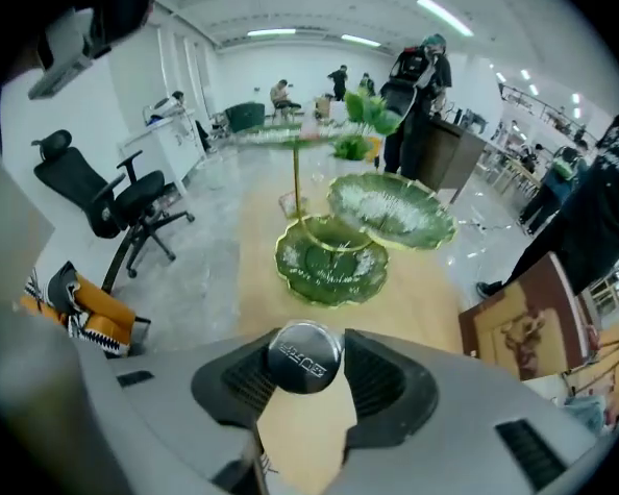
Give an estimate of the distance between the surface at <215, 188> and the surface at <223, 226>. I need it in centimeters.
67.1 centimeters.
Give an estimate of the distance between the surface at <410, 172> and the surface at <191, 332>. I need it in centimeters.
214.5 centimeters.
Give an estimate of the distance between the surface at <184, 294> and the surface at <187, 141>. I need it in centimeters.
178.6 centimeters.
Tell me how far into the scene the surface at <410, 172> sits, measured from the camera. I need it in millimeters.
1342 millimeters.
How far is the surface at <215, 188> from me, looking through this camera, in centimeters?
148.4 centimeters.
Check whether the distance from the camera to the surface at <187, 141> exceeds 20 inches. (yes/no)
Yes.
